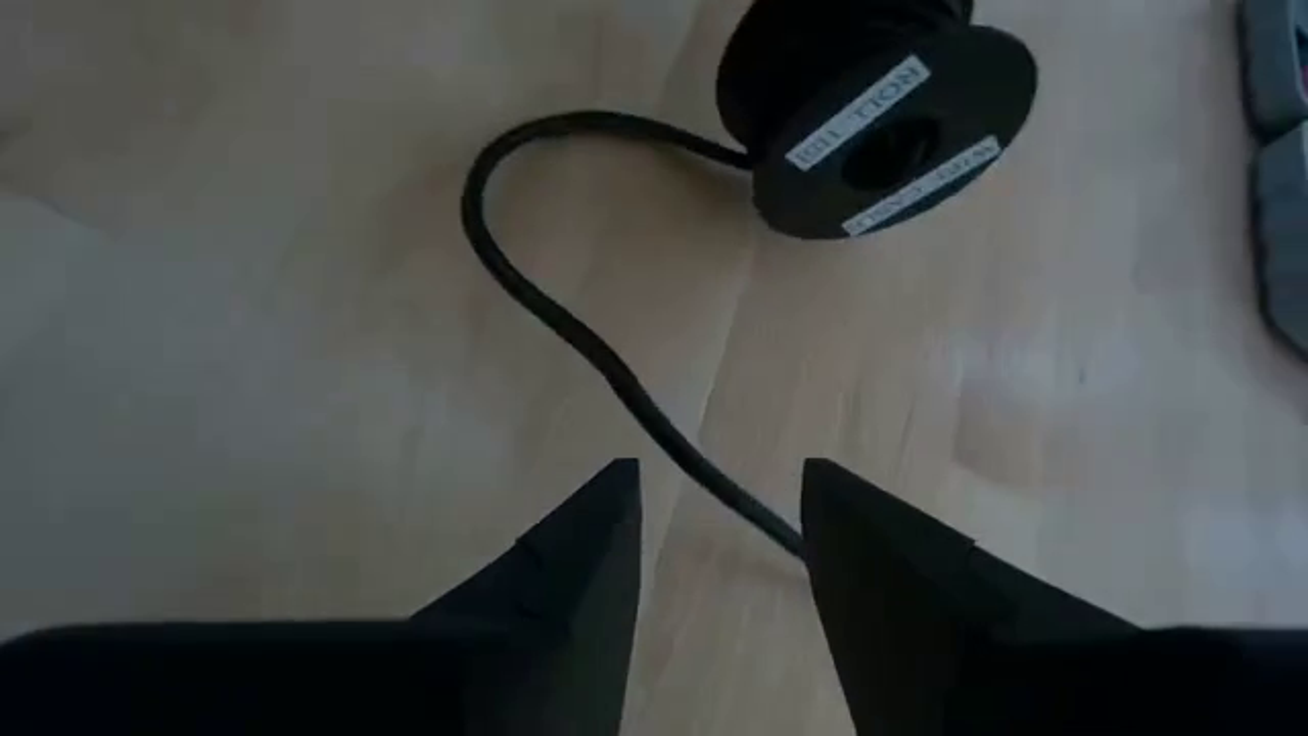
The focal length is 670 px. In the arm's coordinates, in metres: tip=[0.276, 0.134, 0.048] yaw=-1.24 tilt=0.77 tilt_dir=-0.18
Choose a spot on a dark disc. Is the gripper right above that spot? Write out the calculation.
Dark disc: pixel (902, 131)
Going straight down, the gripper lands at: (631, 505)
Offset right in the image ≈ 0.050 m
Offset up in the image ≈ 0.084 m
Image right, in the arm's axes = (cos(yaw), sin(yaw)) = (cos(-1.24), sin(-1.24)) = (0.325, -0.946)
Image up, in the arm's axes = (-sin(yaw), cos(yaw)) = (0.946, 0.325)
Move = offset right · image right + offset up · image up = 0.050 · (0.325, -0.946) + 0.084 · (0.946, 0.325) = (0.096, -0.020) m
Goal = tip + move = (0.276, 0.134) + (0.096, -0.020) = (0.372, 0.114) m
Distance to move = √(0.096² + (-0.020)²) = 0.098 m
Lined up (within 0.02 m)? 0.098 ≥ 0.02, so no
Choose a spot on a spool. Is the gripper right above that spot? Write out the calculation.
Spool: pixel (879, 90)
Going straight down, the gripper lands at: (631, 505)
Offset right in the image ≈ 0.032 m
Offset up in the image ≈ 0.081 m
Image right, in the arm's axes = (cos(yaw), sin(yaw)) = (cos(-1.24), sin(-1.24)) = (0.325, -0.946)
Image up, in the arm's axes = (-sin(yaw), cos(yaw)) = (0.946, 0.325)
Move = offset right · image right + offset up · image up = 0.032 · (0.325, -0.946) + 0.081 · (0.946, 0.325) = (0.087, -0.004) m
Goal = tip + move = (0.276, 0.134) + (0.087, -0.004) = (0.363, 0.130) m
Distance to move = √(0.087² + (-0.004)²) = 0.087 m
Lined up (within 0.02 m)? 0.087 ≥ 0.02, so no
